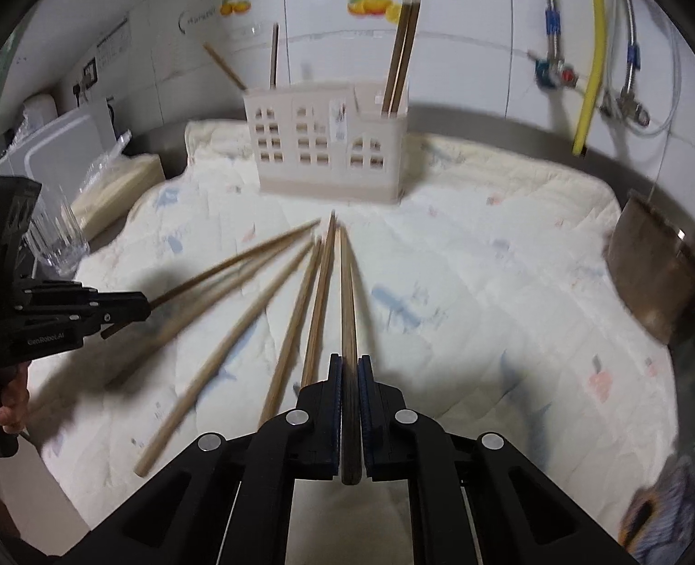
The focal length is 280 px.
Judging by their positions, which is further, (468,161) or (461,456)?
(468,161)

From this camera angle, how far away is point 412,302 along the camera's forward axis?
0.205 m

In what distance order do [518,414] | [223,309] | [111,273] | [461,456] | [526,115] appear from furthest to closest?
1. [526,115]
2. [111,273]
3. [223,309]
4. [518,414]
5. [461,456]

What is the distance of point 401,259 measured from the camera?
9.59 inches

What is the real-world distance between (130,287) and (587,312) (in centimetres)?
44.8

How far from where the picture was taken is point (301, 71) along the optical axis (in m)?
0.346

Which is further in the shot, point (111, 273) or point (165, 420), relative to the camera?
point (111, 273)

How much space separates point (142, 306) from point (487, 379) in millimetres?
247

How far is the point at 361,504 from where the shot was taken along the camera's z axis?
105mm

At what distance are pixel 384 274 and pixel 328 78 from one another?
332mm

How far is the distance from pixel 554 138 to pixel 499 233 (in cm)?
19.7

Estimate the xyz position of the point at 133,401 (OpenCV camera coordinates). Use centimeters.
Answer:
(-15.0, 8.1, 14.2)

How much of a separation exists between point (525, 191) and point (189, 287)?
427mm

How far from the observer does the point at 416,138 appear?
34.9cm

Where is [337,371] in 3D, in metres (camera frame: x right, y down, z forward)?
(-0.004, 0.036, 0.109)

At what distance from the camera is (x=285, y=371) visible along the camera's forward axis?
0.165 metres

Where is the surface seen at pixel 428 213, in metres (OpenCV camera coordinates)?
(0.091, -0.078, 0.304)

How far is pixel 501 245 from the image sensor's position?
0.259m

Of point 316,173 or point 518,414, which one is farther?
point 316,173

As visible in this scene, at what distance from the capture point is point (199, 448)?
0.193 ft

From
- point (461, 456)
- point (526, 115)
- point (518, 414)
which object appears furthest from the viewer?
point (526, 115)

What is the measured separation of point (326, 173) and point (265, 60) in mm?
263

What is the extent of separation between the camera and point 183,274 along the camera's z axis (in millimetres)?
242
